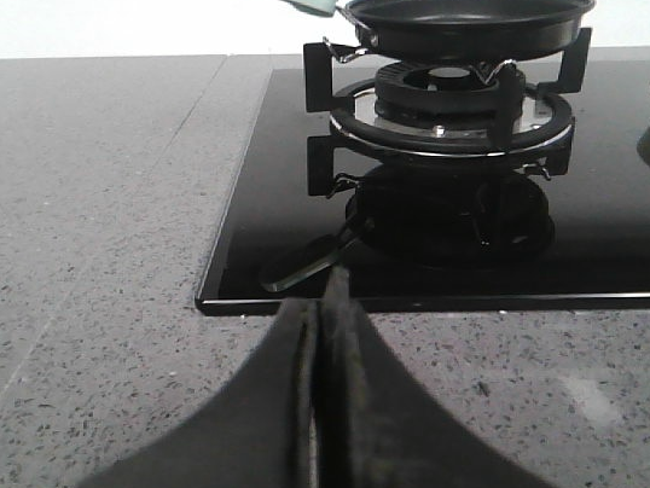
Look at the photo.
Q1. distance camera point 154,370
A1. 0.222 meters

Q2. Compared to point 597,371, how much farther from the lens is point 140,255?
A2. 0.079 meters

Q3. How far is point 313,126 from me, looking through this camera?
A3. 0.451 meters

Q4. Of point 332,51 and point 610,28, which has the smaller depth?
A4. point 332,51

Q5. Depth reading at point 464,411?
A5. 0.201 meters

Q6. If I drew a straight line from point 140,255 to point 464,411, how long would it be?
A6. 0.174 meters

